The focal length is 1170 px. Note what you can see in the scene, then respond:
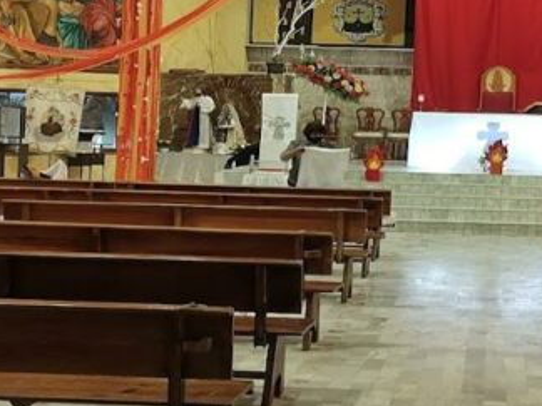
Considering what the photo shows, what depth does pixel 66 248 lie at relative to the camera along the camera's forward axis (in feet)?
18.1

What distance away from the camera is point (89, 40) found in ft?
59.2

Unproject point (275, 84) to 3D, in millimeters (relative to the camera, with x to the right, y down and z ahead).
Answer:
(74, -1734, 17068)

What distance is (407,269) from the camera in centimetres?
927

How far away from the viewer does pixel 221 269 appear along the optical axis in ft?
13.7

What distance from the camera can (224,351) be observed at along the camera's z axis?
10.6 feet

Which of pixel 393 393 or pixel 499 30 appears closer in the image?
pixel 393 393

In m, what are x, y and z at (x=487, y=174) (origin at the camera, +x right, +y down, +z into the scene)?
(2.76, -0.36, 14.68)

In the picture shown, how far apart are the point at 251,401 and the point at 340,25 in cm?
1564

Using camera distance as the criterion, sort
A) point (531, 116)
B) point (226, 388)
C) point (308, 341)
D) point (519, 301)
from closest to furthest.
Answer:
point (226, 388), point (308, 341), point (519, 301), point (531, 116)

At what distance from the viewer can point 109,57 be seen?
7604 millimetres

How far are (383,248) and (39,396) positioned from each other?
7.87 m

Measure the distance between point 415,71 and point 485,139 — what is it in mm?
3284

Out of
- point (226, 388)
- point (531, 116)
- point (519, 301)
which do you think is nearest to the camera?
point (226, 388)

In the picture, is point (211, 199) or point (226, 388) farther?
point (211, 199)

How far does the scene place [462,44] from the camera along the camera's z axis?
18772 millimetres

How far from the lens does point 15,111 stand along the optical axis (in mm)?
14975

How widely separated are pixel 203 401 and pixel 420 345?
2.99 metres

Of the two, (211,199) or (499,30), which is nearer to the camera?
(211,199)

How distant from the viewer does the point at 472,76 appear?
18.7 meters

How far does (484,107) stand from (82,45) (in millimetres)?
6360

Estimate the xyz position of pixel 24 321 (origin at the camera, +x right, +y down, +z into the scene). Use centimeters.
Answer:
(-64, 31, 321)

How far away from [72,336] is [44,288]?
1.04 metres
